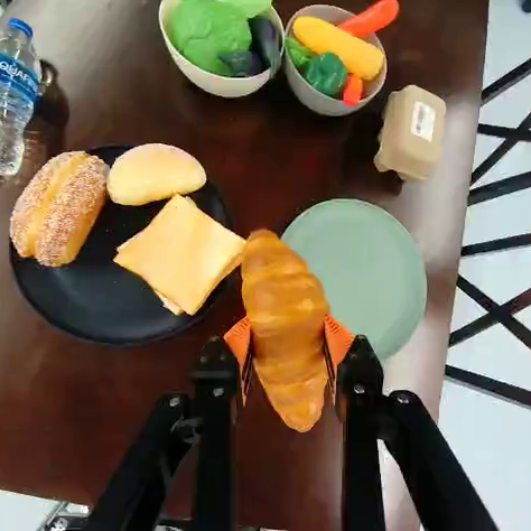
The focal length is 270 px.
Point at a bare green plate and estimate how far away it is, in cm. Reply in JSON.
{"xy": [373, 268], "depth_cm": 42.2}
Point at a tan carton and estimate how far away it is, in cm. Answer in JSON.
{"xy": [410, 133], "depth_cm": 40.5}
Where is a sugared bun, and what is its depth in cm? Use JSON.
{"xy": [59, 208], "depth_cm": 27.9}
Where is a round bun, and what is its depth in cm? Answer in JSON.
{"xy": [156, 174], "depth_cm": 31.5}
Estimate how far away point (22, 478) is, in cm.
28.5
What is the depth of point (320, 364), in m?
0.175
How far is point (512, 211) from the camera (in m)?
1.480
